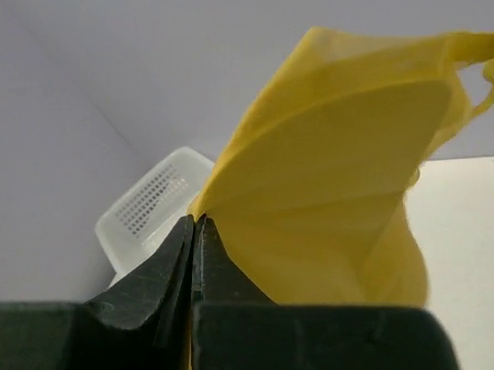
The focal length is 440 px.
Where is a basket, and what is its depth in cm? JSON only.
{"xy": [134, 226], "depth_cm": 96.0}
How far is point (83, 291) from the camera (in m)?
0.923
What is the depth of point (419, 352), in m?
0.032
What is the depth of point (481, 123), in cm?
63.0
